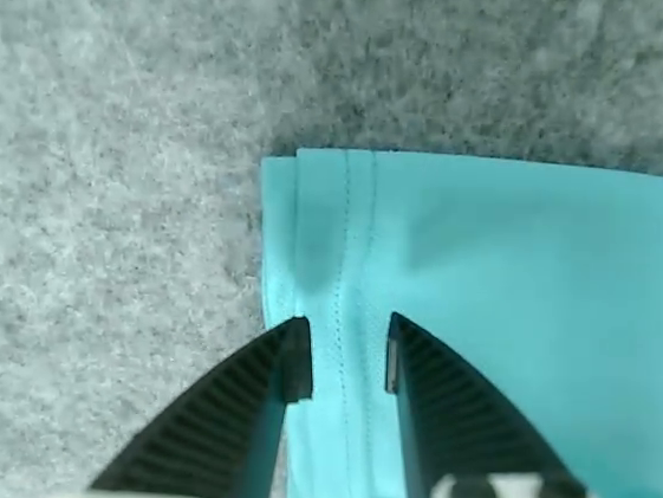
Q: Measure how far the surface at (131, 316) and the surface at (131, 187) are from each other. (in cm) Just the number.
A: 3.9
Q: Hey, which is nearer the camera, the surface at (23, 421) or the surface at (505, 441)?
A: surface at (505, 441)
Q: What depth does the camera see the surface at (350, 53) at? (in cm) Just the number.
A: 12.6
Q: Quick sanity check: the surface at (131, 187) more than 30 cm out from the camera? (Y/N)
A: N
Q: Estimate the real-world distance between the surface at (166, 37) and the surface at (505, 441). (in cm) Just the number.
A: 11.1
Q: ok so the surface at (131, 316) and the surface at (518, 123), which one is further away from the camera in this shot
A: surface at (131, 316)
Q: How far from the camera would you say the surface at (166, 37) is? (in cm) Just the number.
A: 12.4
